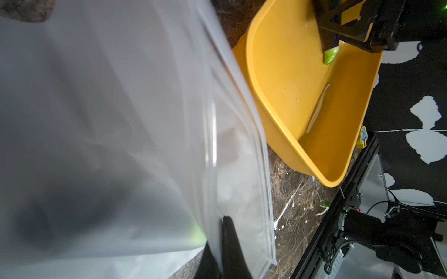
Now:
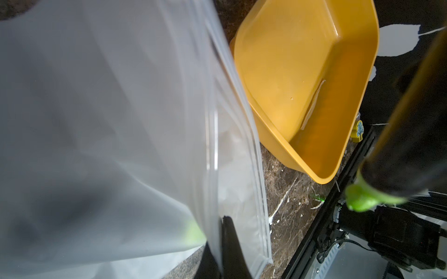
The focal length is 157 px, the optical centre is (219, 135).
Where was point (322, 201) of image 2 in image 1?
[326, 207]
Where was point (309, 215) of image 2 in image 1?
[314, 221]
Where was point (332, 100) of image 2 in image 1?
[337, 104]
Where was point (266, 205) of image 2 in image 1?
[271, 207]
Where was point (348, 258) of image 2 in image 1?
[353, 269]
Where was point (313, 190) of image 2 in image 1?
[318, 196]
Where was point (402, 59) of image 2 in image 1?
[404, 66]
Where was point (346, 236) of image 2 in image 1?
[351, 245]
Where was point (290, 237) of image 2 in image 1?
[295, 243]
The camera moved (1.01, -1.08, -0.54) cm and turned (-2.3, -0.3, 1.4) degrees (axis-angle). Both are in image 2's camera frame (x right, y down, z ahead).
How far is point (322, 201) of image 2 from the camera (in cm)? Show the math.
In image 1: (326, 207)
Lens distortion: small
With the camera's turn undone = (326, 207) rotated by (2.3, 0.3, -1.4) degrees = (327, 197)
Disparity in x = 327 − 322 = 5 px, too small to triangulate
Estimated depth ≈ 36.9 cm
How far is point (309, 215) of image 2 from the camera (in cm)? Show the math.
In image 1: (314, 221)
Lens distortion: small, but non-square pixels can throw off triangulation
Estimated depth ≈ 34.3 cm
